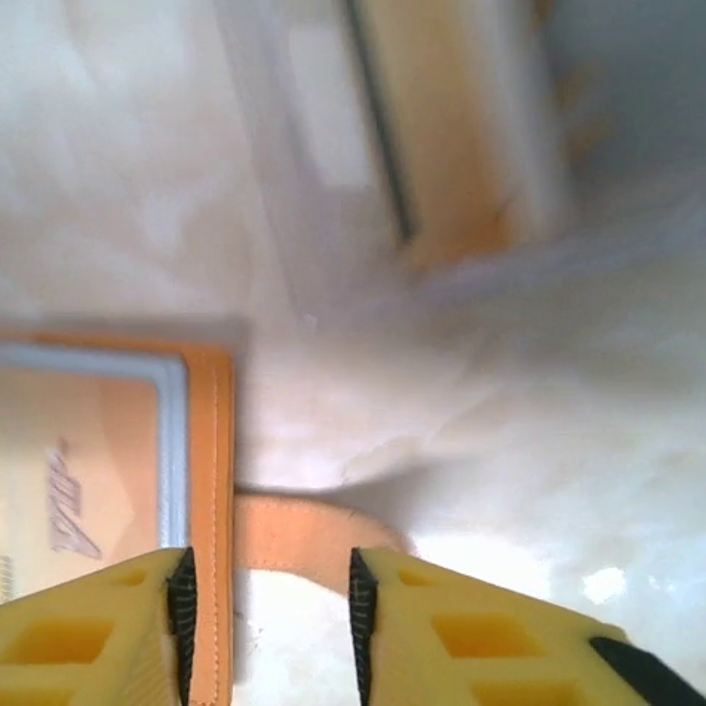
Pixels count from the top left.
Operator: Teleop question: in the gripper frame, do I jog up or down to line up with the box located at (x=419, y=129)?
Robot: up
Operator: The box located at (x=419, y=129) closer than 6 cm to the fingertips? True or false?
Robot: false
